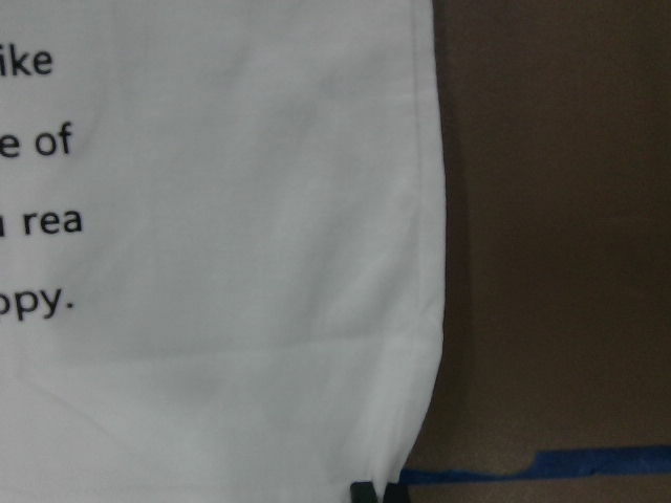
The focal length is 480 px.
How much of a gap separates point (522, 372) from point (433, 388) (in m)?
0.03

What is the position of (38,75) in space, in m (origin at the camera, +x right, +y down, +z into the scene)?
(-0.085, -0.049, 0.137)

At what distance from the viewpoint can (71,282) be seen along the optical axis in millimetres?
145

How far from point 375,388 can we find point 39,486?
0.368 ft

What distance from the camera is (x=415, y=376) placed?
0.15 m

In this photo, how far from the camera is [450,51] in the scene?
140 mm

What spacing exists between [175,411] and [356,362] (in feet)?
0.19

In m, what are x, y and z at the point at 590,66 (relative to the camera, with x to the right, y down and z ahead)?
(0.074, -0.054, 0.141)

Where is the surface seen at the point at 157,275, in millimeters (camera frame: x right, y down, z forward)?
(-54, 8, 145)

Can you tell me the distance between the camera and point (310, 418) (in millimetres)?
152

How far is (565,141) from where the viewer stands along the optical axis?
0.14 metres

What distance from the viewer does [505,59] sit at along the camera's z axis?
0.461 ft

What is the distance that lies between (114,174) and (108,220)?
0.045ft

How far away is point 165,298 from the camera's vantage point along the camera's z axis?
0.15m

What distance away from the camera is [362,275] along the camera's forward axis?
14.6 cm

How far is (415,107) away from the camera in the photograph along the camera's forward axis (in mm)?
140

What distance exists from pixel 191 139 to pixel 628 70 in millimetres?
129

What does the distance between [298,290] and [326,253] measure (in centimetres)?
1.4
